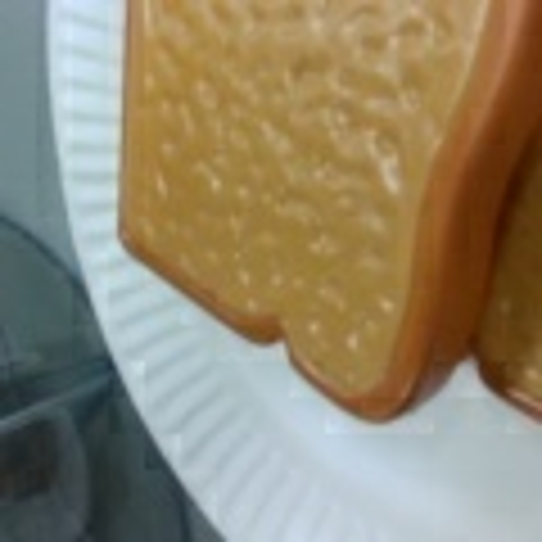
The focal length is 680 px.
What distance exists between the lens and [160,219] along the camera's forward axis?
0.457ft

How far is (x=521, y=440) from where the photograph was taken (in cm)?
14.1

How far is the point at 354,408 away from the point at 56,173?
0.591ft

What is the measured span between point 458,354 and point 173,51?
0.073 metres

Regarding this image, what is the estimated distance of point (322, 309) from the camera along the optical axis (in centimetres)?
11.2

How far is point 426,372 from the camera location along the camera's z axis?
10.4 centimetres

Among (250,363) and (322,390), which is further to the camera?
(250,363)

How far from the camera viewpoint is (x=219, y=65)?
0.384 feet

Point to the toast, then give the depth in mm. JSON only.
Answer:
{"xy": [304, 169], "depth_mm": 109}

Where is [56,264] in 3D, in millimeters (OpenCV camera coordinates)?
(-90, -11, 263)

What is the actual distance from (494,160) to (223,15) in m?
0.052

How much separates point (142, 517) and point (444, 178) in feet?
0.663

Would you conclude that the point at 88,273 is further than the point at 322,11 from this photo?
Yes

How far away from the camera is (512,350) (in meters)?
0.114

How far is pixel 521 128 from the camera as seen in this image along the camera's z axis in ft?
0.311

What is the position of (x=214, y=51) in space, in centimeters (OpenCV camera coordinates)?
(-1.3, -4.1, 11.7)

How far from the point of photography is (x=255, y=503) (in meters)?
0.184

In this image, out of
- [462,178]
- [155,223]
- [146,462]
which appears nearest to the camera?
[462,178]
